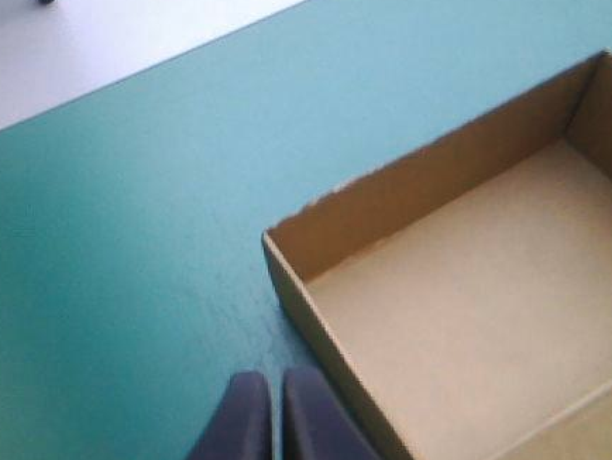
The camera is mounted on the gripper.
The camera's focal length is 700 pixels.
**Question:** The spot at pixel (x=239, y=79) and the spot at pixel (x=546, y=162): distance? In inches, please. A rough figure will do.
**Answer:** 11

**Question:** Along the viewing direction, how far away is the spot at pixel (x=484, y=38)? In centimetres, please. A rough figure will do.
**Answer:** 66

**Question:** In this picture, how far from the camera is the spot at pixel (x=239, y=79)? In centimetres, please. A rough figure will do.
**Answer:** 67

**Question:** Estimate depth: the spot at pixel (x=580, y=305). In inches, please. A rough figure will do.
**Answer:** 21

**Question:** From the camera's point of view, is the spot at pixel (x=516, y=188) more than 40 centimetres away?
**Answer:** Yep.

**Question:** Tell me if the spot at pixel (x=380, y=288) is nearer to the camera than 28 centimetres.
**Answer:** Nope.

